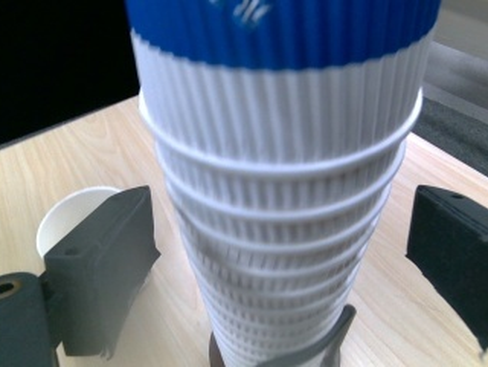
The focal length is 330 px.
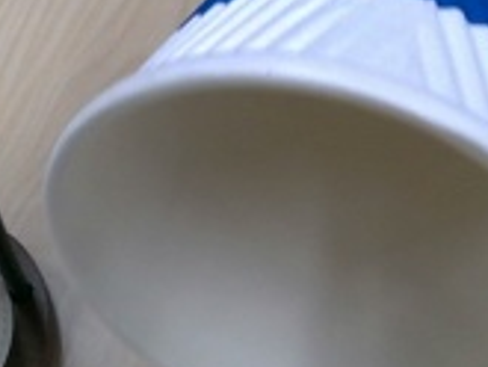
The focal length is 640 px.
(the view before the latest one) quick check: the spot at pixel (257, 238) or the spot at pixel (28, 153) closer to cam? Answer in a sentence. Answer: Of the spot at pixel (257, 238) and the spot at pixel (28, 153), the camera is closer to the spot at pixel (257, 238).
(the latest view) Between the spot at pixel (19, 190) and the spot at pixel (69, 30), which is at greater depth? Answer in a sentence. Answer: Seen from the camera, of the spot at pixel (19, 190) and the spot at pixel (69, 30) the further one is the spot at pixel (69, 30).
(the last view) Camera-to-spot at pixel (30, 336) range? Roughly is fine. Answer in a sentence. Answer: The distance from the camera to the spot at pixel (30, 336) comes out to 8 inches.
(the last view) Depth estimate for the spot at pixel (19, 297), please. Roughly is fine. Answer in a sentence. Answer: The z-distance from the camera to the spot at pixel (19, 297) is 8 inches.
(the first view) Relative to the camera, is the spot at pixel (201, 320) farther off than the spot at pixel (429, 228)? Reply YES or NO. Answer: YES
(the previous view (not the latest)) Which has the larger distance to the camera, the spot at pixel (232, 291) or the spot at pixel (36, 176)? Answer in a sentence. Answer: When the spot at pixel (232, 291) and the spot at pixel (36, 176) are compared by camera distance, the farther is the spot at pixel (36, 176).
